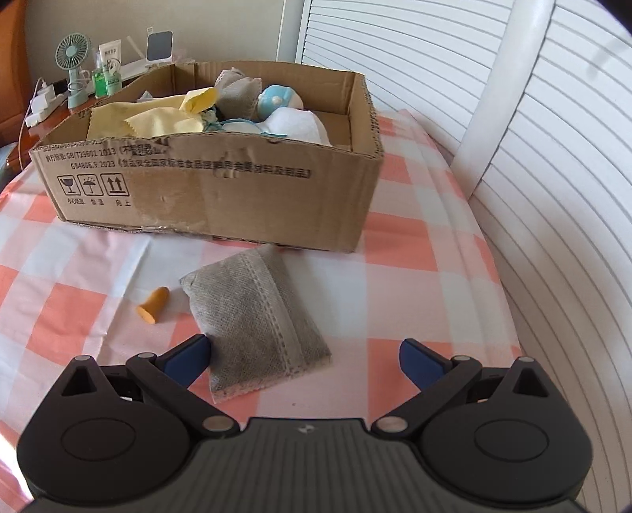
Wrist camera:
Give me the range from the camera to the spot at [280, 327]. Give it in mm. A rough figure will do.
Around 157 millimetres.
Give me the range from the camera to the spot at [234, 183]. Give it in mm. A rough figure will do.
Around 156 millimetres.
Give me the range from the camera to the spot at [80, 182]. Give it in mm. A rough figure will do.
Around 156 millimetres.
Give me the range from the camera to the spot at [266, 329]. Give it in mm. A rough figure will do.
Around 155 millimetres.
